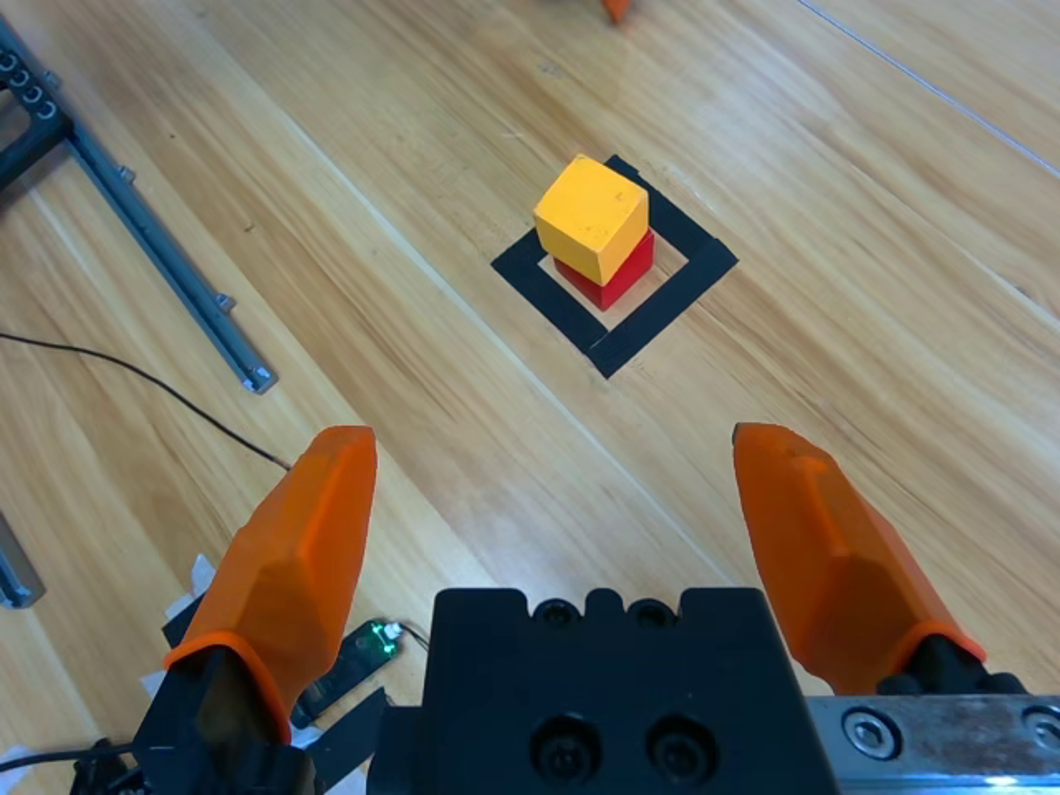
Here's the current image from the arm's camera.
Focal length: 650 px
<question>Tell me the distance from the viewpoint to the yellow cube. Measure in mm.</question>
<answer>303 mm</answer>
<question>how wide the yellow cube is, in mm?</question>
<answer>50 mm</answer>
